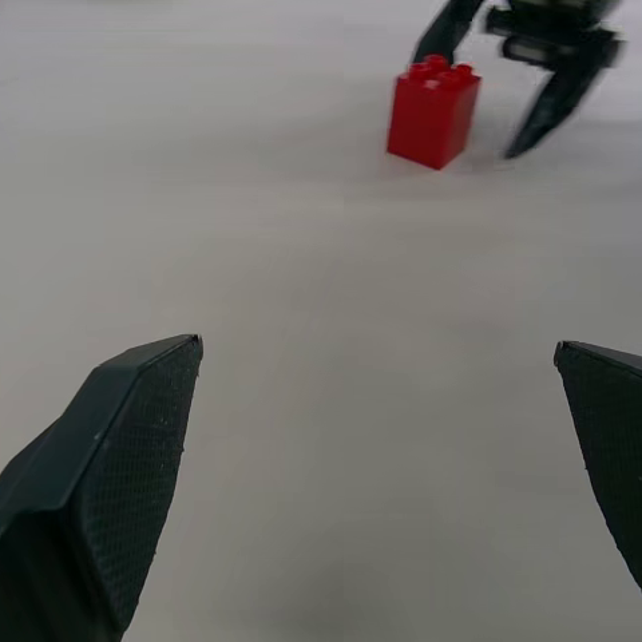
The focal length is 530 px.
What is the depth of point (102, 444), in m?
0.062
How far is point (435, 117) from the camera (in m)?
0.259
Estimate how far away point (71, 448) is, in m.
0.062
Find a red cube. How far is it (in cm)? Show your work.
Pixel: (434, 94)
Opposite edges: (420, 162), (443, 58)
Apparent span = sqrt((443 - 420)^2 + (162 - 58)^2) = 107 px
Physical span ≈ 5.2 cm
Depth = focal length * physical span / apparent span = 530 * 5.2 / 107 = 25.8 cm
